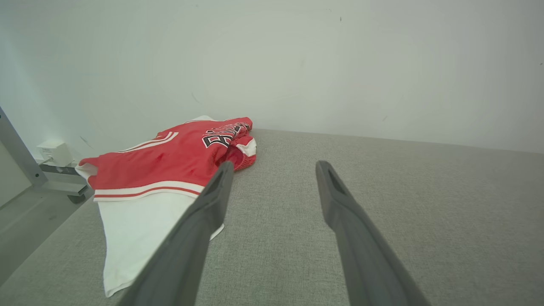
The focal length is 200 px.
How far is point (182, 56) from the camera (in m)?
0.59
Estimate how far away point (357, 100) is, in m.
0.60
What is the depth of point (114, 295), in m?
0.20
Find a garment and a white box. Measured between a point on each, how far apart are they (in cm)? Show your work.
Garment: at (161, 169), depth ≈ 30.5 cm
White box: at (53, 152), depth ≈ 75.9 cm
Offset in the image plane ≈ 69.4 cm
Depth offset = 75.9 - 30.5 = 45.4 cm
Straight-line distance = √(offset in the image plane² + depth offset²) = √(69.4² + 45.4²) = 82.9 cm
